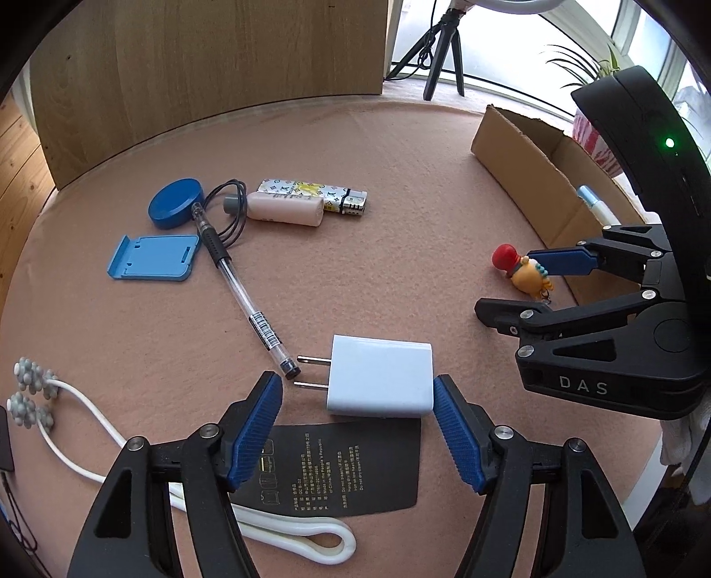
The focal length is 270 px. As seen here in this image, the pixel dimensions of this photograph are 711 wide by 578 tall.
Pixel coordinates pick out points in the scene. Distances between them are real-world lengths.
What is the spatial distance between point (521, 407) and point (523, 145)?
21.4 centimetres

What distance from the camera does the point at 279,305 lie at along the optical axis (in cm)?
15.0

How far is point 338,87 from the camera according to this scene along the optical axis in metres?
0.304

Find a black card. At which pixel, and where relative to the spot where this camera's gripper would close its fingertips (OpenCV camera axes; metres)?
(338, 471), offset (-0.009, 0.044, -0.020)

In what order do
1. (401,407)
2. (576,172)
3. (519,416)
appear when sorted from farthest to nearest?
(576,172), (519,416), (401,407)

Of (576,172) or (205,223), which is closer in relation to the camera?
(205,223)

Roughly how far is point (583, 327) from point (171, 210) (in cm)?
25.6

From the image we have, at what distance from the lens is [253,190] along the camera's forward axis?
19.3 cm

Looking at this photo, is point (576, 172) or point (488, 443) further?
point (576, 172)

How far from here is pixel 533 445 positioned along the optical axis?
0.067 meters

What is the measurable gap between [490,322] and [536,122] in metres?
0.288

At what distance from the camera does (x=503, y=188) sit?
23.3 centimetres

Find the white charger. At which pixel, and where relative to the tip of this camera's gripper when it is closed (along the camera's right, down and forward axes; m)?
[381, 383], offset (0.010, -0.002, -0.020)

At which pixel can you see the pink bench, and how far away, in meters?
[400,200], 0.201 meters

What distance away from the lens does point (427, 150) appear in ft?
0.808

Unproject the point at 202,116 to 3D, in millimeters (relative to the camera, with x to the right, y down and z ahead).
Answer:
(-209, -253, 262)

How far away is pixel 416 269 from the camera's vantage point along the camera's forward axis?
0.562 ft

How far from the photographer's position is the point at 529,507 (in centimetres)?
10.3

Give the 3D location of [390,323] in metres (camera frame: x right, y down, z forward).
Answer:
(0.018, 0.011, 0.152)
